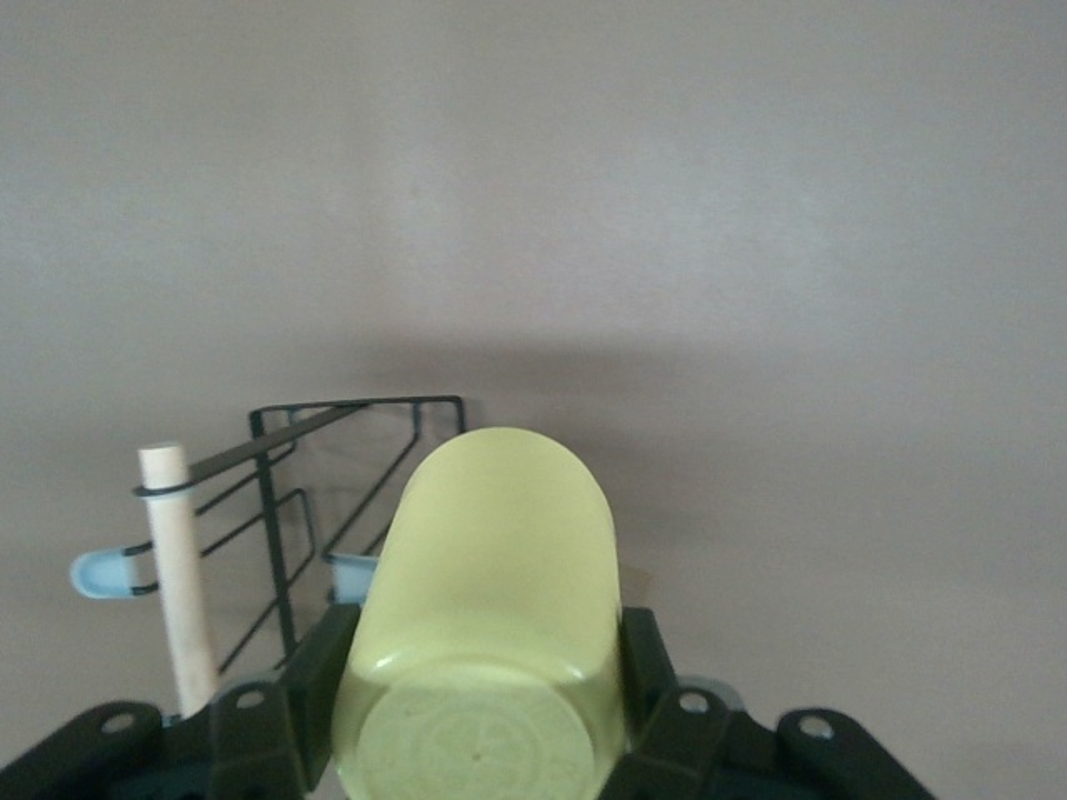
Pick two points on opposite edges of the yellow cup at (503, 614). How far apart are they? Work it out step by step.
Real span ~ 5.4 cm
Opposite edges: (362, 614), (617, 614)
Apparent span = 617 - 362 = 255 px
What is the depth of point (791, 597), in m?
0.376
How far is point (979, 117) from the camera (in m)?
0.323
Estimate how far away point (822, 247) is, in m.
0.343
